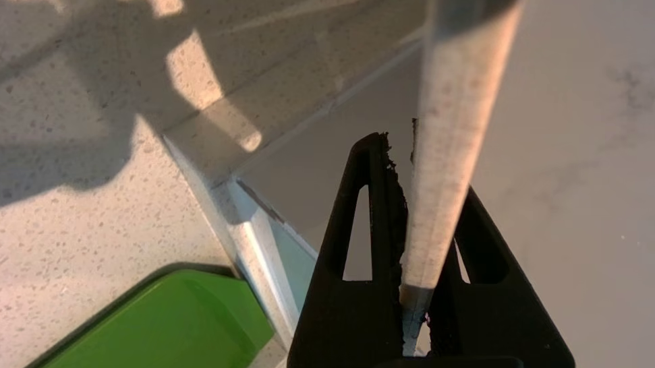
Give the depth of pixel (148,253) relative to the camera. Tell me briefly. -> Close to 31.7 cm.
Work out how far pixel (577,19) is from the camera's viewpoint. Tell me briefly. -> Pixel (577,19) sits about 28.4 cm away.
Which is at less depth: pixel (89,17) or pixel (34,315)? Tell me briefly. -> Pixel (89,17) is closer to the camera.
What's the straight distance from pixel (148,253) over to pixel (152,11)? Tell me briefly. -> Roughly 17.5 cm in a straight line.
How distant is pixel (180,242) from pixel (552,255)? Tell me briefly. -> 25.3 cm or so.
